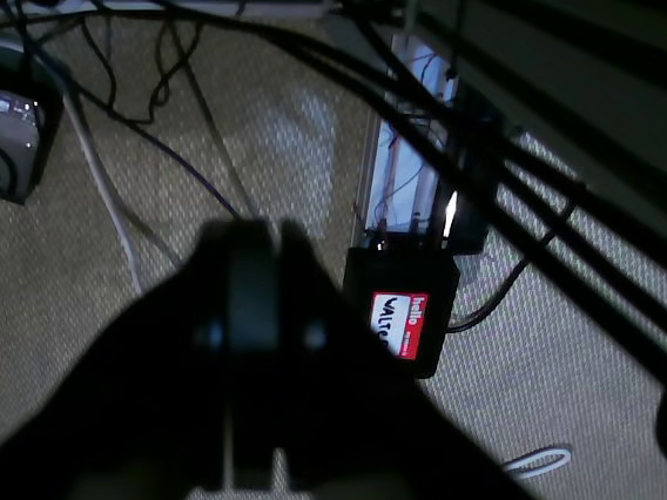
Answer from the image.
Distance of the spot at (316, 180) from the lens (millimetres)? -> About 541mm.
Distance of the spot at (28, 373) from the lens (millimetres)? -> About 592mm.
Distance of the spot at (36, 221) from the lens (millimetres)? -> About 518mm.
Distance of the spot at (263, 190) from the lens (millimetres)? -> About 541mm.
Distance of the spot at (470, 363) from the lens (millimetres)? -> About 651mm.
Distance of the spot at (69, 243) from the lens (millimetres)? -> About 530mm.
